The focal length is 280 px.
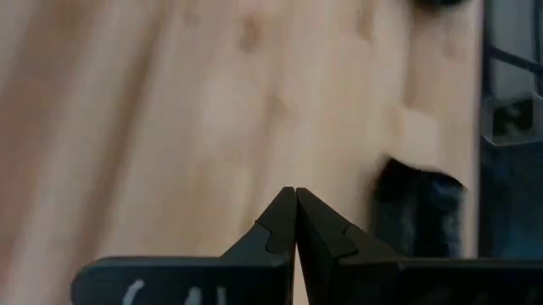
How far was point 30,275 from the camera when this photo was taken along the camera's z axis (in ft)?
0.533

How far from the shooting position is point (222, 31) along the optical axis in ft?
0.715

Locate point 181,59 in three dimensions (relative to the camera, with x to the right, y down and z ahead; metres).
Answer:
(-0.069, -0.072, 0.206)

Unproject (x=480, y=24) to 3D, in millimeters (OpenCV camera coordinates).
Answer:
(229, -145, 301)

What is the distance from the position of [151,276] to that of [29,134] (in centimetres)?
19.8

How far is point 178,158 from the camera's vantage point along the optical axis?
195 mm

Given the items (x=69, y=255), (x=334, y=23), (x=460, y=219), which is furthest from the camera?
(x=334, y=23)

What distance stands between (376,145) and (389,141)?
0.046 ft

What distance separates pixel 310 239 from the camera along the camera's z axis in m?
0.078

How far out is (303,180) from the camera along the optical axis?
21.9 centimetres

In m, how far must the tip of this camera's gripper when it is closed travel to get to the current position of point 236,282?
0.076

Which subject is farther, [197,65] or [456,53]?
[456,53]

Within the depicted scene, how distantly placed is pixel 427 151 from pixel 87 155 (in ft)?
0.911

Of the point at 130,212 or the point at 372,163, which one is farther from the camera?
the point at 372,163

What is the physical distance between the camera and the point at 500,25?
30.6cm

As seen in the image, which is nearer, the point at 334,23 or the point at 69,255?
the point at 69,255

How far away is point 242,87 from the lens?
216 millimetres

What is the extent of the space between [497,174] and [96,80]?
0.358m

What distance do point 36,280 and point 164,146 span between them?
108mm

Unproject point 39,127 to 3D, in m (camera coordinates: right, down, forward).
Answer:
(-0.150, -0.018, 0.174)

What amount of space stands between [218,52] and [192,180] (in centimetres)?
10.1

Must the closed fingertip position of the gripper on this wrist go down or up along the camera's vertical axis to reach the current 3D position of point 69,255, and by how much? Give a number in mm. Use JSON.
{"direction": "down", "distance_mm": 43}

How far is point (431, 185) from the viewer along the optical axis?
0.216 meters

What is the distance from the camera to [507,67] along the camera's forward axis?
29.6cm

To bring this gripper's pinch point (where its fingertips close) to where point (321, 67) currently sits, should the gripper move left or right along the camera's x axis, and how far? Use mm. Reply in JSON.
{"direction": "right", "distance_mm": 32}

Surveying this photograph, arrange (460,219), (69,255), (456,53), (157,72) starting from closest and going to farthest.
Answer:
(69,255) < (157,72) < (460,219) < (456,53)

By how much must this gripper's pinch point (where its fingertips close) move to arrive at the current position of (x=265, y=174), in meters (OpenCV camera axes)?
(-0.016, -0.004, 0.102)
